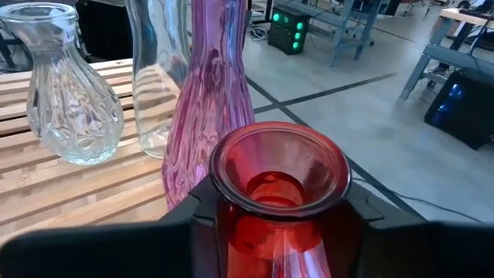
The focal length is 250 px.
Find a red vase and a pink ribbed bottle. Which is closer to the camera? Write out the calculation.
Red vase: at (280, 170), depth ≈ 10.5 cm
Pink ribbed bottle: at (214, 111), depth ≈ 14.7 cm
Depths: 10.5 < 14.7
Closer: red vase
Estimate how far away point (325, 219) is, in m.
0.082
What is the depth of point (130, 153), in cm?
22.5
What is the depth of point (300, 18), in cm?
293.2
